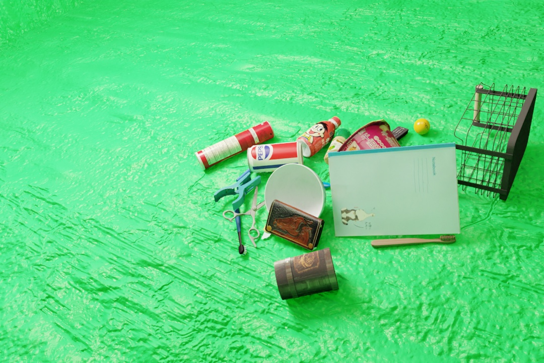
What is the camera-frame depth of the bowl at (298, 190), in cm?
102.1
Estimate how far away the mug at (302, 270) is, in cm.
89.1
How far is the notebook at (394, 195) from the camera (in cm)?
93.1
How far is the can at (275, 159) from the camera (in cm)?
115.4
